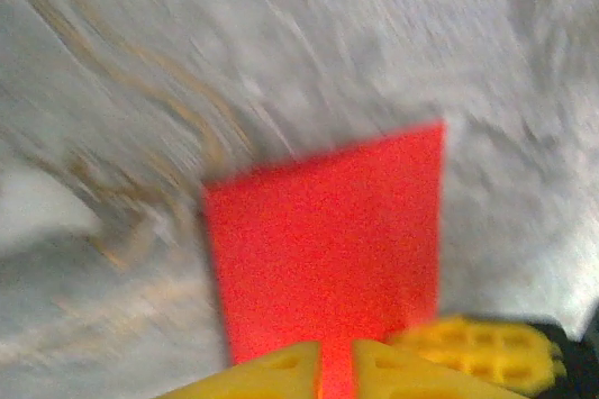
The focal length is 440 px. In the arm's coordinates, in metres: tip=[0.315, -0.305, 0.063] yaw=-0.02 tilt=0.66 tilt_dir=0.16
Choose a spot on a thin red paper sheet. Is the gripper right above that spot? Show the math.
Thin red paper sheet: at (326, 254)
Spot straight below the gripper: (234, 275)
Error right in the picture: about 0.033 m
Error up in the picture: about -0.003 m
Picture right, in the arm's axes = (cos(yaw), sin(yaw)) = (cos(-0.02), sin(-0.02)) = (1.000, -0.020)
Picture up, in the arm's axes = (-sin(yaw), cos(yaw)) = (0.020, 1.000)
Move = error right * picture right + error up * picture up = 0.033 * (1.000, -0.020) + (-0.003) * (0.020, 1.000) = (0.033, -0.004) m
Target = tip + move = (0.315, -0.305) + (0.033, -0.004) = (0.348, -0.309) m
Distance to move = sqrt(0.033^2 + (-0.004)^2) = 0.033 m
Lined up (within 0.02 m)? 0.033 >= 0.02, so no
